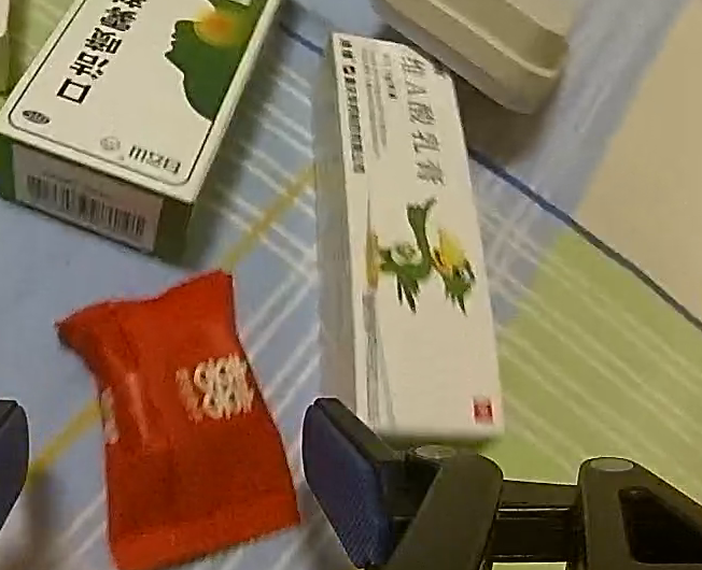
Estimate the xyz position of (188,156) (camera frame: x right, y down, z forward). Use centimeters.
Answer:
(-4.0, -3.2, 19.7)

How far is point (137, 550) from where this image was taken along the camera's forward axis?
172 mm

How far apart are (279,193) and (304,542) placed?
0.331 feet

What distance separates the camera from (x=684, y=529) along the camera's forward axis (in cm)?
8.3

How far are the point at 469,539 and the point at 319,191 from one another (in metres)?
0.166

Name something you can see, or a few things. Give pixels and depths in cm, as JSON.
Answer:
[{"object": "green box", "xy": [146, 80], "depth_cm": 20.4}, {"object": "long white box", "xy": [411, 231], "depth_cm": 21.1}, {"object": "red packet", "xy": [184, 426], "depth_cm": 17.8}]

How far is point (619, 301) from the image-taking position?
254mm

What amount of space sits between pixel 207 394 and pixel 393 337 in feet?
0.152

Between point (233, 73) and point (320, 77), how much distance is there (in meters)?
0.041

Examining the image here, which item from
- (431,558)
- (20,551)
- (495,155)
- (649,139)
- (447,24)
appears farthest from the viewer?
(649,139)

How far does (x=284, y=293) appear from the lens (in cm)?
22.2

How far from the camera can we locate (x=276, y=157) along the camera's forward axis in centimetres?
24.2

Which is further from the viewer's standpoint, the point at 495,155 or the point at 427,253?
the point at 495,155

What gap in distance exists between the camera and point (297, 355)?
8.44 inches

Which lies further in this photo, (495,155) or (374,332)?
(495,155)

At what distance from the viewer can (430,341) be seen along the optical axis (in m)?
0.197

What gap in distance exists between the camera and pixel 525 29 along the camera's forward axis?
234mm

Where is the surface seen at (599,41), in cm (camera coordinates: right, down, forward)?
(10.6, -9.6, 31.2)
